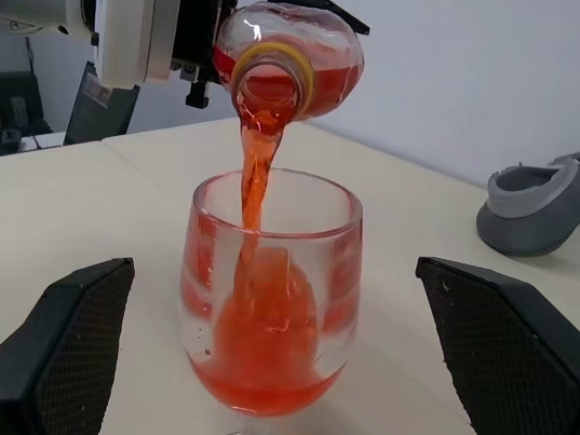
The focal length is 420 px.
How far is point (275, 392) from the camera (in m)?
0.15
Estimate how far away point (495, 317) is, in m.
0.07
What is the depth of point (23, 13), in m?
0.22
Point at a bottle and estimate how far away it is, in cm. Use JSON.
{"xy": [288, 62], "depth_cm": 16.2}
